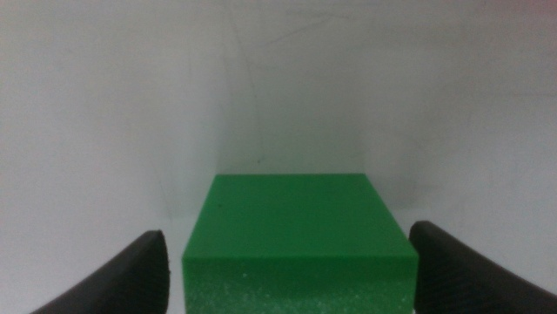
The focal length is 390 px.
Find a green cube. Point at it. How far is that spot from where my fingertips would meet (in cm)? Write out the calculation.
Where the fingertips would meet: pixel (291, 260), depth ≈ 11.9 cm
Green cube: pixel (300, 228), depth ≈ 9.9 cm
Forward = object depth − fingertip depth = 9.9 − 11.9 = -2.0 cm
Right of the fingertips ≈ 0.2 cm
Down from the fingertips ≈ -1.3 cm
Straight-line distance = √(forward² + right² + down²) = √((-2.0)² + 0.2² + (-1.3)²) = 2.4 cm
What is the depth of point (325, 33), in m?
0.114
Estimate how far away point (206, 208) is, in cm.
10.8
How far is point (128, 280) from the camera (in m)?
0.092
